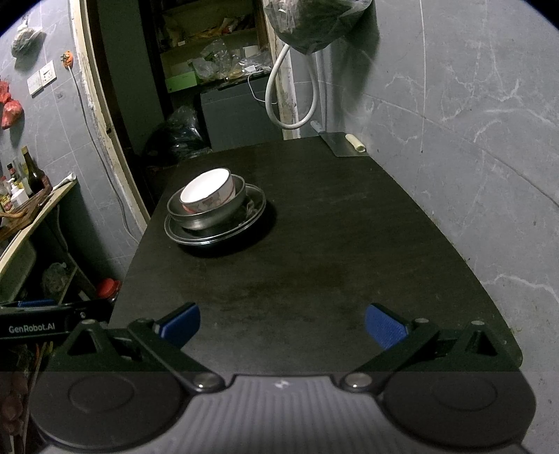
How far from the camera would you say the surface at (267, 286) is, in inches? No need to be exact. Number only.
12
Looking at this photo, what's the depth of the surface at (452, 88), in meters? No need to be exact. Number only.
0.23
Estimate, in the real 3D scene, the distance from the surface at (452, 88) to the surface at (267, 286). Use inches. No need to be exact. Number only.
14
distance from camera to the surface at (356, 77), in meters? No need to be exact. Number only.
0.50
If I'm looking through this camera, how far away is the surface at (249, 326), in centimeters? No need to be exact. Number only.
26
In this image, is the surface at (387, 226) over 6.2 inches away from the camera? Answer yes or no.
Yes
